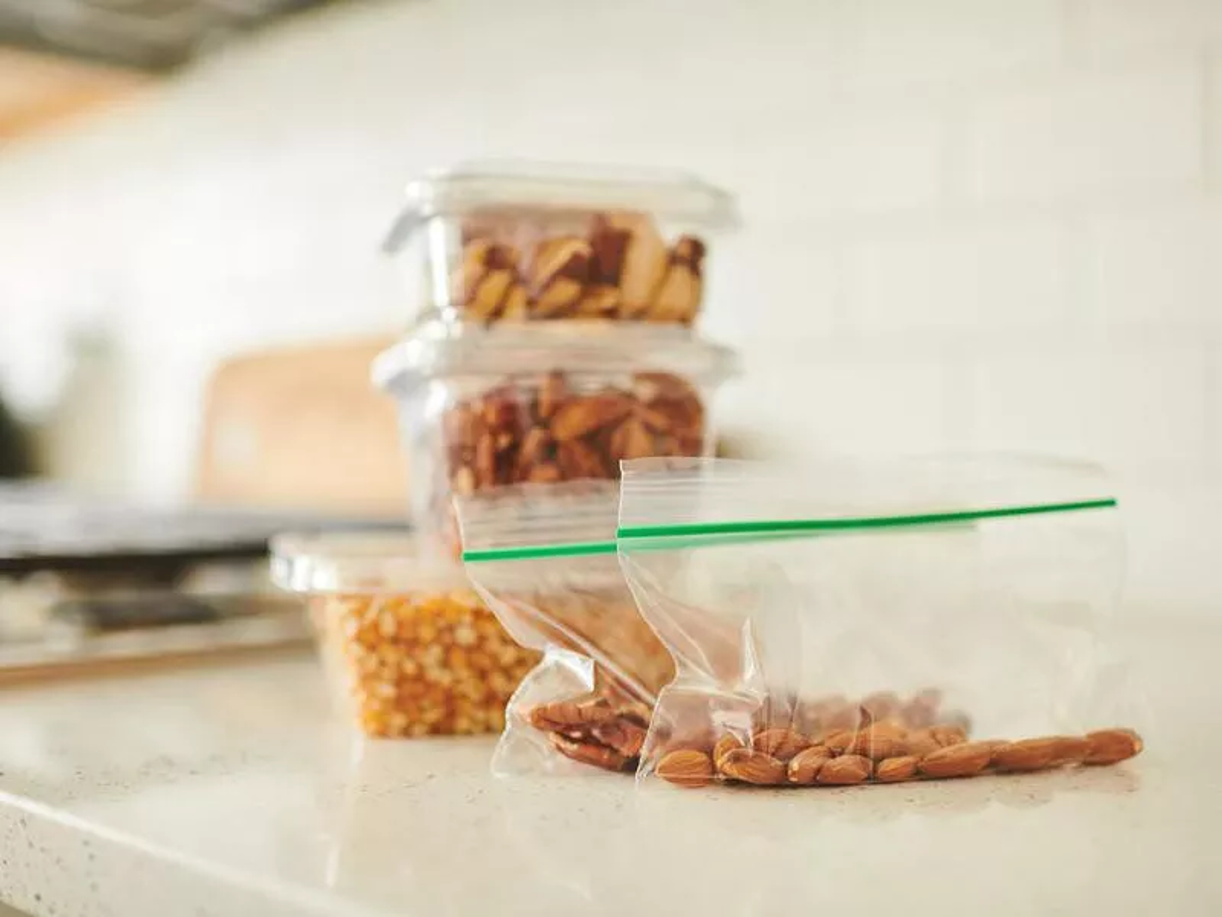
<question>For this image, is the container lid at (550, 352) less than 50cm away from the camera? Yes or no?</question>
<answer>no</answer>
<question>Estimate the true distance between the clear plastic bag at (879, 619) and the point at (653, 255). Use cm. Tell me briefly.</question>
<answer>It's about 18.5cm.</answer>
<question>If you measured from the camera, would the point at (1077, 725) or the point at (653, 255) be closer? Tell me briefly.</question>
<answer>The point at (1077, 725) is closest.</answer>
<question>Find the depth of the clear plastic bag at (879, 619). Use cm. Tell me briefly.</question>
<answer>Depth: 65.2cm.</answer>
